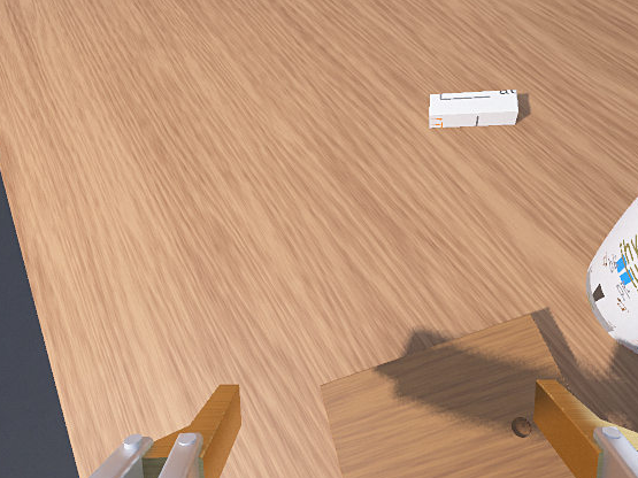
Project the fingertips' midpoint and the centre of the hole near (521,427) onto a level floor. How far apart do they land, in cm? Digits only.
5.6
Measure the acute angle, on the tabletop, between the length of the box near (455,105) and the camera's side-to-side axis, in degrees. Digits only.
7
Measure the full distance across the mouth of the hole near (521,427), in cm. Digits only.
0.9
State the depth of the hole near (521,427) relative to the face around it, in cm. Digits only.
0.3
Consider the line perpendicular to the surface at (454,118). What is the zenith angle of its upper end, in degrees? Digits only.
88
